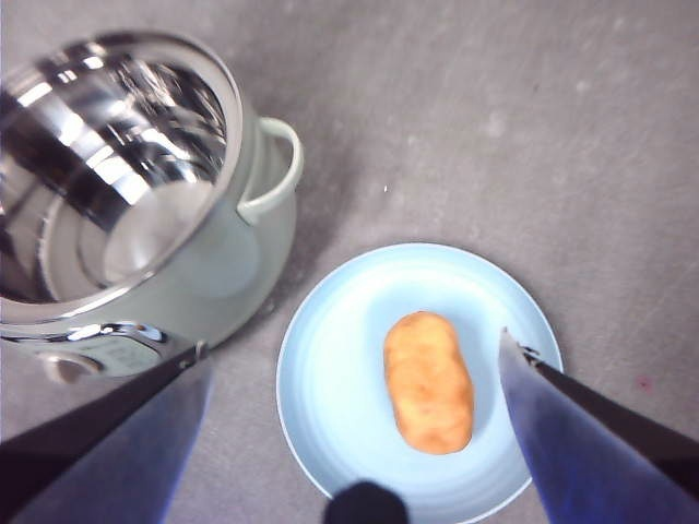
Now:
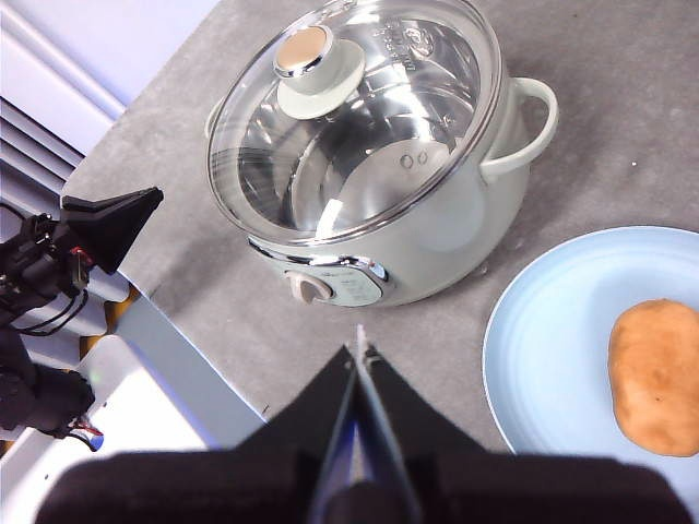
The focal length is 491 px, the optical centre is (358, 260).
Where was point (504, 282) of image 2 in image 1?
[289, 315]
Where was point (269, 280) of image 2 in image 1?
[28, 361]
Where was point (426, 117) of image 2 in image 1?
[185, 159]
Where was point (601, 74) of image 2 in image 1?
[348, 109]
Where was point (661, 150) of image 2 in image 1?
[404, 174]
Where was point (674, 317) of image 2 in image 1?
[430, 323]
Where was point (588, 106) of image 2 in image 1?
[341, 138]
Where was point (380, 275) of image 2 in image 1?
[154, 337]
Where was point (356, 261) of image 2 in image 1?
[120, 327]
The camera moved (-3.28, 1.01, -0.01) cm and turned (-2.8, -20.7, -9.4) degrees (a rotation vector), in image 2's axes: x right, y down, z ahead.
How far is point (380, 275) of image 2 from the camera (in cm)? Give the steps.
In image 1: (154, 337)
Lens distortion: small
With the camera's turn undone = (154, 337) rotated by (2.8, 20.7, 9.4) degrees = (335, 290)
Disparity in x = 335 - 380 = -45 px
Pixels from centre = 335 - 358 = -23 px
Depth = (focal length * move right - pixels from centre * move ahead) / disparity = (491 * (-3.28) - (-23) * (-0.01)) / (-45) = (-1610.48 - 0.23) / (-45) = -1610.71 / (-45) = 35.8 cm
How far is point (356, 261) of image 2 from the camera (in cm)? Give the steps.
In image 1: (120, 327)
Lens distortion: small
With the camera's turn undone = (120, 327) rotated by (2.8, 20.7, 9.4) degrees = (309, 275)
Disparity in x = 309 - 356 = -47 px
Pixels from centre = 309 - 358 = -49 px
Depth = (focal length * move right - pixels from centre * move ahead) / disparity = (491 * (-3.28) - (-49) * (-0.01)) / (-47) = (-1610.48 - 0.49) / (-47) = -1610.97 / (-47) = 34.3 cm
